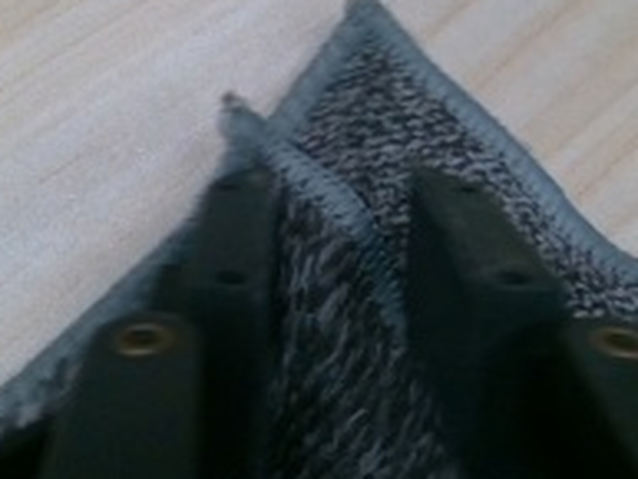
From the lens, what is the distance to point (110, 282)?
0.115 m

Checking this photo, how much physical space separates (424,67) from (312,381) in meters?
0.054

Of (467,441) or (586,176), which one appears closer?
(467,441)

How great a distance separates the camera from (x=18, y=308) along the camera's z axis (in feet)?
0.371

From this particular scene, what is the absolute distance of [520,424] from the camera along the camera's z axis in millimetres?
77

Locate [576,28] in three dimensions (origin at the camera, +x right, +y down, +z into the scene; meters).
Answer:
(0.047, -0.039, 0.130)

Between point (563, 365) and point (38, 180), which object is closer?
point (563, 365)

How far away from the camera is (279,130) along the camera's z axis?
0.344 feet

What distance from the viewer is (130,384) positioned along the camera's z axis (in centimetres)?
6.3

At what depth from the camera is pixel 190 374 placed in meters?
0.065

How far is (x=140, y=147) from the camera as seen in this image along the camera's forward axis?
0.396 ft

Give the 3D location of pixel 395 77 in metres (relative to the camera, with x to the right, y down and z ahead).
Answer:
(0.011, -0.025, 0.109)

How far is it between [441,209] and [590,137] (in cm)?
5.1

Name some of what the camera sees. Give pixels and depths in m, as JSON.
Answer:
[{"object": "towel", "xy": [408, 110], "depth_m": 0.105}]

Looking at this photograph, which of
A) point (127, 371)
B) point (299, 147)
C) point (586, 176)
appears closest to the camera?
point (127, 371)

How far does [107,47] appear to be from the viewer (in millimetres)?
125

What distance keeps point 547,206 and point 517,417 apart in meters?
0.038

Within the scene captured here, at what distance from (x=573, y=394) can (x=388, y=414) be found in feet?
0.097
